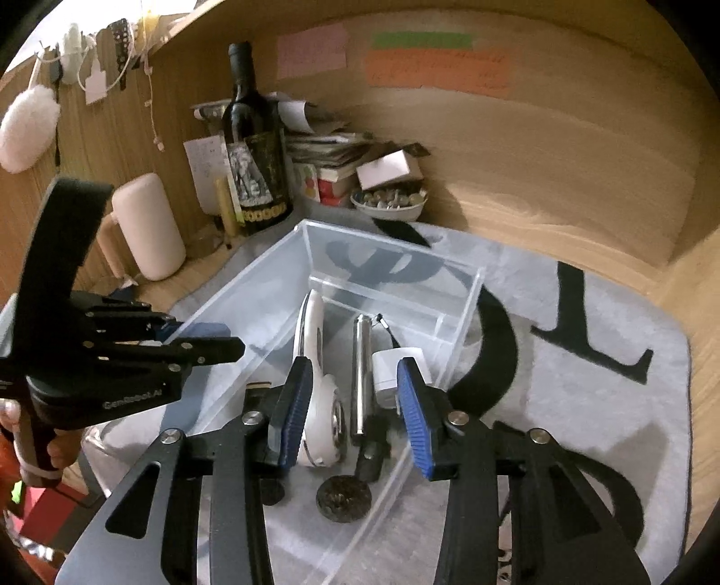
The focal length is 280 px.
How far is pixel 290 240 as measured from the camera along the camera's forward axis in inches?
9.08

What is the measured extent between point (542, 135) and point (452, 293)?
268 millimetres

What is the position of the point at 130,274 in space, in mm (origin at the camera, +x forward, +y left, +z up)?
(334, 349, 38)

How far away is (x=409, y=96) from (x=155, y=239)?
40.8cm

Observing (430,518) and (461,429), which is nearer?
(461,429)

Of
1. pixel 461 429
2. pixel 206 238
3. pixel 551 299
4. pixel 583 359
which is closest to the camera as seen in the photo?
pixel 461 429

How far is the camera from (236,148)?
0.903ft

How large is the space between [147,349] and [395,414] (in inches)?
6.44

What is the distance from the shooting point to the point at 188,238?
1.426 feet

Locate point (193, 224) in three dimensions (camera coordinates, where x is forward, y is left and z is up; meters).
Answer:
(0.436, 0.290, 0.135)

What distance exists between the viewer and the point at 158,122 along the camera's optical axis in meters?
0.29

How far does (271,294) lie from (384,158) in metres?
0.23

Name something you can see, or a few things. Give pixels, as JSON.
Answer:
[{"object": "white gadget", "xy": [315, 405]}]

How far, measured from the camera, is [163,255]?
12.99 inches

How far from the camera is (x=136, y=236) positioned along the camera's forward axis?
290mm

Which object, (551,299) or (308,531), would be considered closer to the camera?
(308,531)

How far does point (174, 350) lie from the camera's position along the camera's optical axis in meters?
0.13

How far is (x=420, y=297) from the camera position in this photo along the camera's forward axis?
0.749 ft
